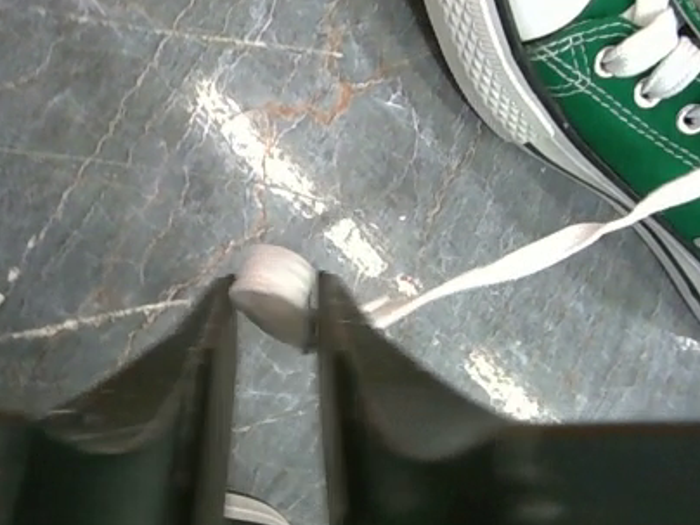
Q: gripper to the shoe at pixel (588, 44): go left or go right? Answer in a sentence.
A: Relative to the gripper, the shoe at pixel (588, 44) is on the right.
Q: Camera distance of the shoe at pixel (588, 44)? Answer in a sentence.
A: Seen from the camera, the shoe at pixel (588, 44) lies at a depth of 19.9 centimetres.
